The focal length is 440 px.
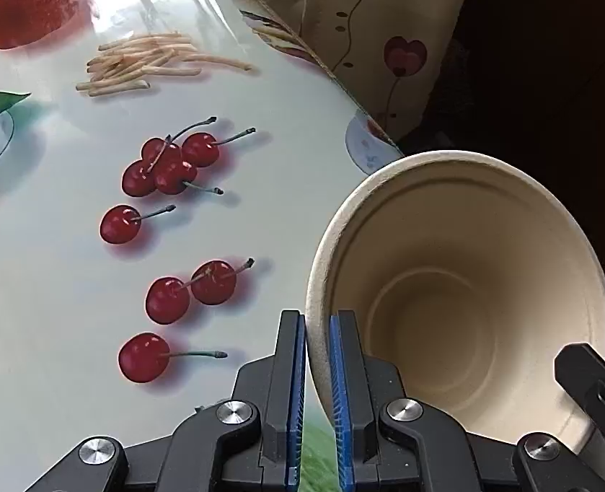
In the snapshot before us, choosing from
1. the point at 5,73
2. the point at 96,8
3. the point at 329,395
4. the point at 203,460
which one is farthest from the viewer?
the point at 96,8

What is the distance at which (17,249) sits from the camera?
16.0cm

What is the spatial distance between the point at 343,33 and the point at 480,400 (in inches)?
13.10

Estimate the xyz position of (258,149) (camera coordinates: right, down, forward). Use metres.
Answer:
(-0.021, -0.046, 0.209)

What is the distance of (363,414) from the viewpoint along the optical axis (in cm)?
8.3

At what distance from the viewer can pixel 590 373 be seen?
0.134 metres

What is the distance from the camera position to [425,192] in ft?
0.546

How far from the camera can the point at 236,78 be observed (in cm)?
22.3

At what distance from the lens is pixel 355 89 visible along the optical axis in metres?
0.413

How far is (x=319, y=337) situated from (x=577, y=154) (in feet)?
2.557

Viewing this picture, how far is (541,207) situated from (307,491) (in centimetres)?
14.8

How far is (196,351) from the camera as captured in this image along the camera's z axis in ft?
0.544

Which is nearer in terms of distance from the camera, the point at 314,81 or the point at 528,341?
the point at 528,341

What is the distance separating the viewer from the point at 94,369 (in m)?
0.152

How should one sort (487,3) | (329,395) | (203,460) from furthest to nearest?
(487,3)
(329,395)
(203,460)

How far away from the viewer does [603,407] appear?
4.88 inches

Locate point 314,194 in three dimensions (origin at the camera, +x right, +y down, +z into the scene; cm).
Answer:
(0.6, -2.4, 20.6)

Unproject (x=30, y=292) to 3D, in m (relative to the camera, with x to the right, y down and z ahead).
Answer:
(-0.110, 0.021, 0.155)

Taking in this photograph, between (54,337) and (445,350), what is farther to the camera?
(445,350)

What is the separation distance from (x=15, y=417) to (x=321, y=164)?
0.178 m

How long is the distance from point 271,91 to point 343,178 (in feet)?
0.203

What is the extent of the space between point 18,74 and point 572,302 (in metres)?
0.298

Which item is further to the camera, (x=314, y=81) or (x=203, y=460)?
(x=314, y=81)
